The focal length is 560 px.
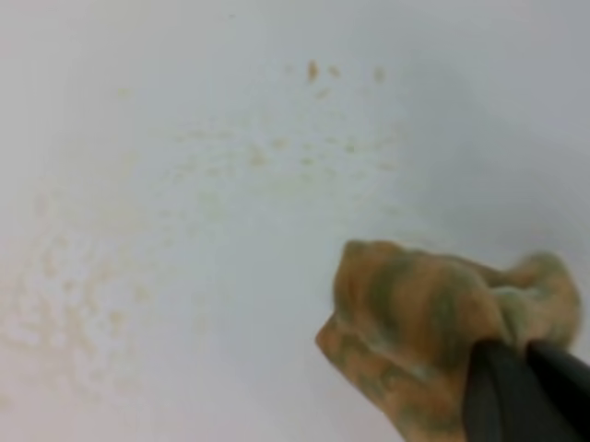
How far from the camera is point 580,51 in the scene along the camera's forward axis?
0.252 m

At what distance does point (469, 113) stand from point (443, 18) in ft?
0.147

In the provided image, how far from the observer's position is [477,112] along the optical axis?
0.256 metres

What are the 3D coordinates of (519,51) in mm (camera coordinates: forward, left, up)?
(254, -105, 84)

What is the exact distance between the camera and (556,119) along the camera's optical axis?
0.825ft

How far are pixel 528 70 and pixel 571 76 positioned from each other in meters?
0.019

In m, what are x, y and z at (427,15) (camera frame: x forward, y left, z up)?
(0.257, -0.065, 0.101)

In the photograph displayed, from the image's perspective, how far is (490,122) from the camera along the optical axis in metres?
0.255

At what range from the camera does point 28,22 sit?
0.273 m

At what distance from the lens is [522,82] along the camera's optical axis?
253 millimetres

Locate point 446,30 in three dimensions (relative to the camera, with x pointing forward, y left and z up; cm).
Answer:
(25.7, -7.3, 9.4)

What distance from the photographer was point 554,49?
0.253m

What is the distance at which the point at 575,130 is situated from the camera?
0.250 m

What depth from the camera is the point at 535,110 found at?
0.253 meters
